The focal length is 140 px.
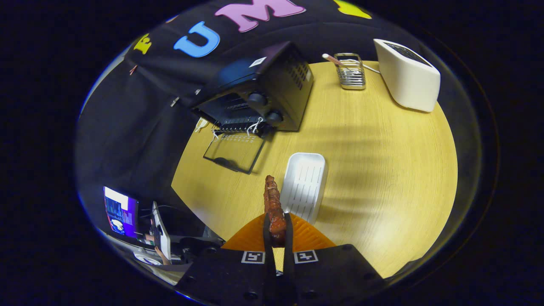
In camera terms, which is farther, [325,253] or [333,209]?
[333,209]

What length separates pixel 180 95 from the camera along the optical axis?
0.878 meters

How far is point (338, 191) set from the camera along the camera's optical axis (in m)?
0.240

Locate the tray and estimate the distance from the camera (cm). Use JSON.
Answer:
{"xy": [304, 186], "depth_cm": 26.9}

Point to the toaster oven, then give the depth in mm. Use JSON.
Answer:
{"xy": [263, 92], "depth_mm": 217}

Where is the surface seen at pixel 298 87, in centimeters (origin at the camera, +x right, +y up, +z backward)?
(5.5, 20.1, -29.7)

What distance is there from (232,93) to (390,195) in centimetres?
40.0

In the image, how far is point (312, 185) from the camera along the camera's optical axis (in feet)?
0.859

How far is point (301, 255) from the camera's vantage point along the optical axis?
6.3 centimetres

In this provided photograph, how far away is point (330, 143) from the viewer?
28.9 cm

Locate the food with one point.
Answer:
(274, 208)

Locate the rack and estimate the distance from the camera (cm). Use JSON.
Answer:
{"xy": [350, 71], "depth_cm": 25.3}

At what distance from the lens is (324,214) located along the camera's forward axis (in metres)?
0.236

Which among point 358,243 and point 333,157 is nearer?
point 358,243

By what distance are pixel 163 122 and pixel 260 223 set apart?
131.2 centimetres

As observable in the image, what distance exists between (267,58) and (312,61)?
1.486 feet

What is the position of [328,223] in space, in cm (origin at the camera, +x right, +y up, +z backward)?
(9.9, -14.1, -22.4)

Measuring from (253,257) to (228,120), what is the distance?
489mm

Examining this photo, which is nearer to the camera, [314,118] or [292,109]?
[292,109]

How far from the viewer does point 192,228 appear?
3.750 feet

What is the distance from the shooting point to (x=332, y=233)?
21.0 cm
